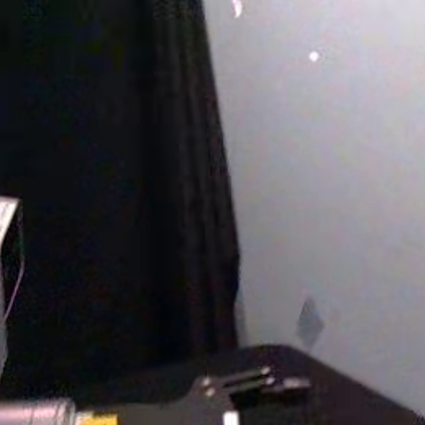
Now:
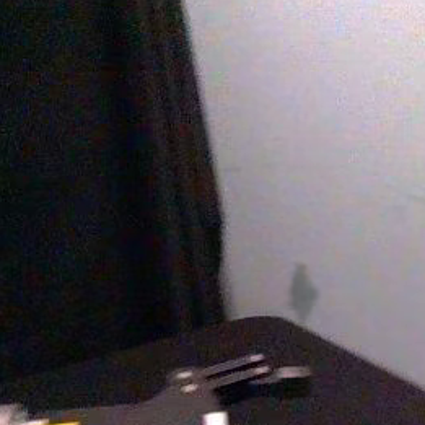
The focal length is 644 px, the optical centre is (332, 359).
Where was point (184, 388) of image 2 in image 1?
[205, 392]
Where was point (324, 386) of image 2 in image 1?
[326, 403]
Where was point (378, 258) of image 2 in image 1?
[378, 292]
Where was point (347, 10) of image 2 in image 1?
[357, 77]
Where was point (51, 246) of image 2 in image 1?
[82, 272]
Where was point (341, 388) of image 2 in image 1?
[341, 408]
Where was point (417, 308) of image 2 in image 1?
[412, 338]
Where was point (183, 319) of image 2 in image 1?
[199, 344]
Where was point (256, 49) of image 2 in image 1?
[276, 104]
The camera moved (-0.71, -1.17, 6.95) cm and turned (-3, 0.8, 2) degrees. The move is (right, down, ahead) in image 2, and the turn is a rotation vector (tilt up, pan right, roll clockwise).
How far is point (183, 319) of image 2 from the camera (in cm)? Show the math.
In image 1: (199, 344)
Lens distortion: small
With the camera's turn undone = (199, 344) rotated by (3, -0.8, -2) degrees = (188, 315)
Shift in x = 188 - 183 = 5 px, too small to triangulate
Estimated depth ~ 93.7 cm
